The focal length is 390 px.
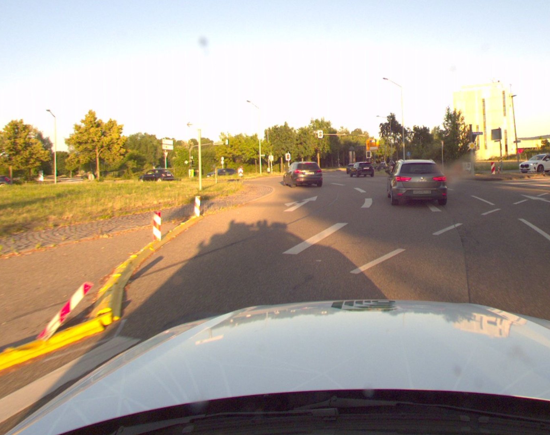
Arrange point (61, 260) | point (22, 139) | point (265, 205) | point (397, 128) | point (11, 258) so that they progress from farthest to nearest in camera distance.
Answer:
point (397, 128)
point (22, 139)
point (265, 205)
point (11, 258)
point (61, 260)

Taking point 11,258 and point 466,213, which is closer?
point 11,258

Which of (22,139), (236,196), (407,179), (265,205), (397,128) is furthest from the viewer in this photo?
(397,128)

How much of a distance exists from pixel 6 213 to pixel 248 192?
333 inches

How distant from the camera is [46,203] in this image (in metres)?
14.1

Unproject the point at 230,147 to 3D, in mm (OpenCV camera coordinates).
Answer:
(-7939, -13454, 77455)

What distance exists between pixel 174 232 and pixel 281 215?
3.02m

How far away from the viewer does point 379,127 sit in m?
71.6

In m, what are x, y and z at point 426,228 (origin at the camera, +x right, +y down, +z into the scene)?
(3.10, 0.27, 7.62)

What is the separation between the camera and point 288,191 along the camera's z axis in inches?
750

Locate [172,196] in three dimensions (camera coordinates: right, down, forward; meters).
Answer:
(-3.42, -0.80, 14.88)

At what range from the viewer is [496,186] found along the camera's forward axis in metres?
17.4

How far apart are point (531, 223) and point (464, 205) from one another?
3.53 meters

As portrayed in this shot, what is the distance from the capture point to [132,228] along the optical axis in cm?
961

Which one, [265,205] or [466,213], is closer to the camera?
[466,213]

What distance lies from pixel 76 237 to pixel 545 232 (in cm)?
889

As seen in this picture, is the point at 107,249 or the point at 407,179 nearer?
the point at 107,249

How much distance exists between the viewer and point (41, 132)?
69.5 metres

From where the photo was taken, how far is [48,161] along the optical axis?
69619 mm

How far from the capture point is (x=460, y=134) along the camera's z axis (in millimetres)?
41893

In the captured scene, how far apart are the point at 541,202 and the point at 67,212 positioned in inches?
526

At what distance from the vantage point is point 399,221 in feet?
27.9

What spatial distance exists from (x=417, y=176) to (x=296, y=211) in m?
3.58
